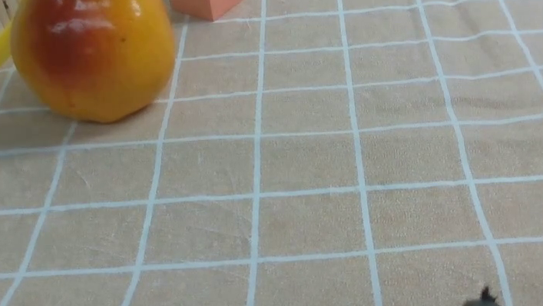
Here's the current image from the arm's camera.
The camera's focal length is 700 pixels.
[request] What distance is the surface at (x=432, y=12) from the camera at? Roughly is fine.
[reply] around 44 cm
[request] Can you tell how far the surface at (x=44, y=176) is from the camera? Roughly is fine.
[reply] around 36 cm
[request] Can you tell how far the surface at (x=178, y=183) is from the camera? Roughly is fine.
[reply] around 34 cm
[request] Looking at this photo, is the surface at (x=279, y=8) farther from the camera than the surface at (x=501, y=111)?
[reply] yep
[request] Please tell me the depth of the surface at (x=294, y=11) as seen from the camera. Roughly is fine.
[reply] around 46 cm
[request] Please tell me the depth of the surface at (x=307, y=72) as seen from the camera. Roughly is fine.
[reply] around 40 cm
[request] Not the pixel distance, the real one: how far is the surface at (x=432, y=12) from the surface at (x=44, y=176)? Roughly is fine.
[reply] around 25 cm
